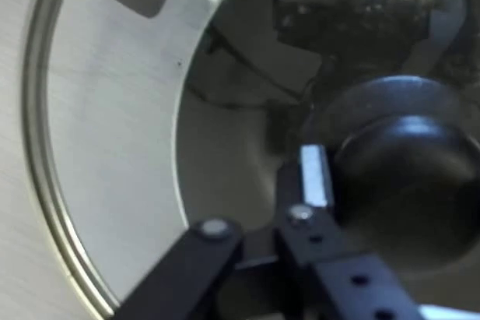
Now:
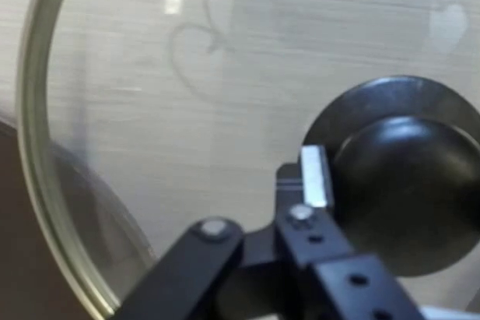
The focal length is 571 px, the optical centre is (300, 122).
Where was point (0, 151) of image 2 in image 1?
out of view
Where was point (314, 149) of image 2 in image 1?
moved
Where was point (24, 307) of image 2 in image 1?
out of view
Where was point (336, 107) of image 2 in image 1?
moved
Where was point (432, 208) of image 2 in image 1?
moved
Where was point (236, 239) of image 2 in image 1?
on the gripper
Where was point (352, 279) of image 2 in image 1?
on the gripper
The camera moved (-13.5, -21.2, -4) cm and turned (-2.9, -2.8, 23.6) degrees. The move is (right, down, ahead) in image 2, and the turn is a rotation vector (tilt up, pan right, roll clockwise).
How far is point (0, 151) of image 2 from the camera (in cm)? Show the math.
Match in image 1: out of view, so can't triangulate
Depth by eye ~ 32.0 cm
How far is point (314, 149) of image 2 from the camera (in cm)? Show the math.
Match in image 1: it moved, so can't triangulate
Depth by eye ~ 16.1 cm
